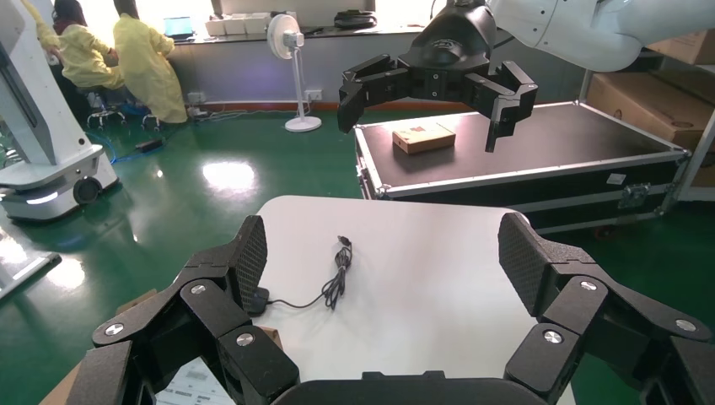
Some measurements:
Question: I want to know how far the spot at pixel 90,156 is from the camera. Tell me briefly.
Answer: Estimated at 2.34 m.

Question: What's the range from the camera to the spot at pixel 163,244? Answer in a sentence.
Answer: The camera is 2.01 m from the spot at pixel 163,244.

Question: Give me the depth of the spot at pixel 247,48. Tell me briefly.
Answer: About 3.51 m from the camera.

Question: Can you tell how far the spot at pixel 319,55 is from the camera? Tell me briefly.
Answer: Depth: 3.44 m.

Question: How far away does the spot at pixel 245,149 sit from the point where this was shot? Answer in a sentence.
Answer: That's 3.04 m.

